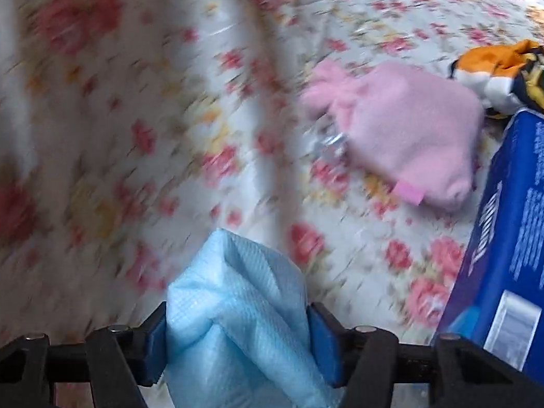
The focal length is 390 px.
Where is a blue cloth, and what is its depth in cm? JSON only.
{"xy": [239, 359], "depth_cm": 11.7}
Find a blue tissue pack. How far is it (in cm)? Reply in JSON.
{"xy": [541, 293], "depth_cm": 11.9}
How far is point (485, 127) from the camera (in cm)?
21.6
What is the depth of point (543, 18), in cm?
25.2
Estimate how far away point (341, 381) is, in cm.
10.3
